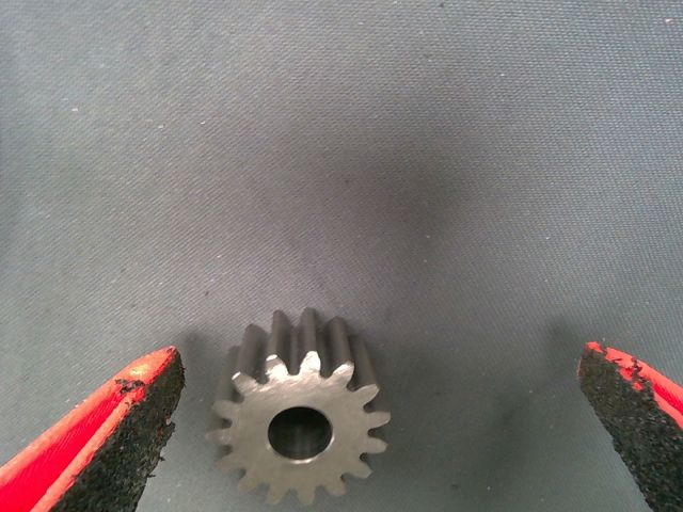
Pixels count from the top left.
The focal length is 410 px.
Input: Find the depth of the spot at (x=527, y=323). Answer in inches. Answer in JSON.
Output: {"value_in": 4.9}
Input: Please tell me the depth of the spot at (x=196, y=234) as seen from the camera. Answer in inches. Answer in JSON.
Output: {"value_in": 4.2}
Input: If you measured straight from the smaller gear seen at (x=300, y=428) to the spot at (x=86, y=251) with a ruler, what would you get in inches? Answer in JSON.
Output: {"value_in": 2.8}
